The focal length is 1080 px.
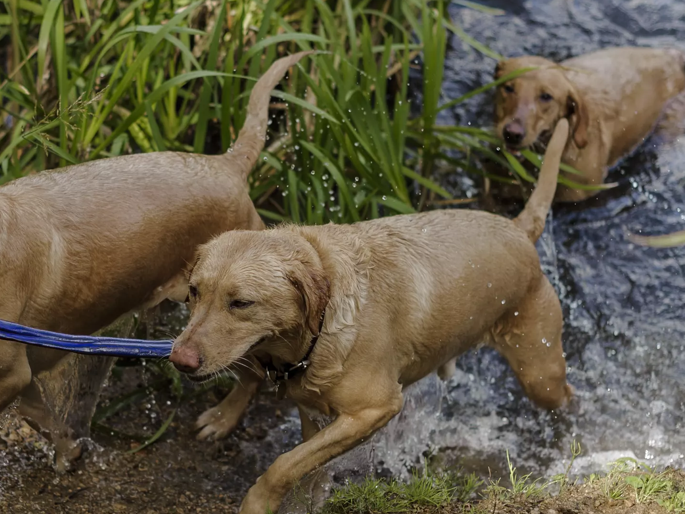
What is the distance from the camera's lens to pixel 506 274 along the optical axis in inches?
178

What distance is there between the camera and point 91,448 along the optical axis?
4.67 m

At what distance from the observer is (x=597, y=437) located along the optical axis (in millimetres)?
5275

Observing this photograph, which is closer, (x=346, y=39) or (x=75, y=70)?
(x=75, y=70)

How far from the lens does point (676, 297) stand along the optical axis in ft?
20.3

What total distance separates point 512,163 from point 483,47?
112cm

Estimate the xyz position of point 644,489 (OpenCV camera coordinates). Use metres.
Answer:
(1.08, 0.84, 3.99)

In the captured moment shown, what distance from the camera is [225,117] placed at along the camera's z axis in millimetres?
5180

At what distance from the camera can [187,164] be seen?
4461 millimetres

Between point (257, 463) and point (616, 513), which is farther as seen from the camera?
point (257, 463)

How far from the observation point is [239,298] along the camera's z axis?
141 inches

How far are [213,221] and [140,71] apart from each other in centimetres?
99

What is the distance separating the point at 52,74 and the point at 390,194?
1769mm

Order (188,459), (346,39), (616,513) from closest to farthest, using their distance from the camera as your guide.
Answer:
(616,513) → (188,459) → (346,39)

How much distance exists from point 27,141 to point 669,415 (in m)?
3.37

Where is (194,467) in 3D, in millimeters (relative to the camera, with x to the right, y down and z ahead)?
(-661, 938, 4772)

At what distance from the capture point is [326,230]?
164 inches

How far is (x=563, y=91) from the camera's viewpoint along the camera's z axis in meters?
6.37

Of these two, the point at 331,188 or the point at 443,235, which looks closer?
the point at 443,235

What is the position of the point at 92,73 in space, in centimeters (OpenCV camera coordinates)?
(-117, -86, 504)

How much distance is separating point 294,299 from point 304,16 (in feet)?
9.11

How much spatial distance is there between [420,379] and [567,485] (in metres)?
0.81

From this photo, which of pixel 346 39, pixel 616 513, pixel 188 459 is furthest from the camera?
pixel 346 39
